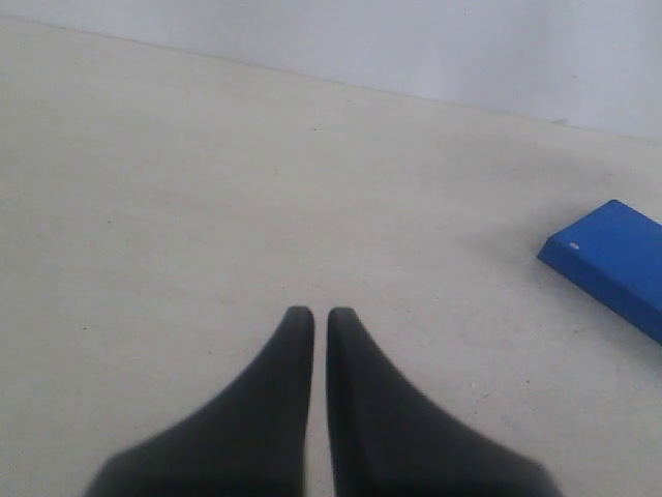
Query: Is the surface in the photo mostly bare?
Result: Yes, most of the surface is empty.
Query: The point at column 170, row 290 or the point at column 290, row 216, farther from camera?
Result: The point at column 290, row 216.
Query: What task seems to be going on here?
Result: Unclear; the gripper is holding nothing visible
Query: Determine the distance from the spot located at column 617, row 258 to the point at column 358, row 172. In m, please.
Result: 0.226 meters.
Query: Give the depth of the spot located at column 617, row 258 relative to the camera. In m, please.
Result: 0.406 meters.
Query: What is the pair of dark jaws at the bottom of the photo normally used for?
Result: Gripping and picking up objects
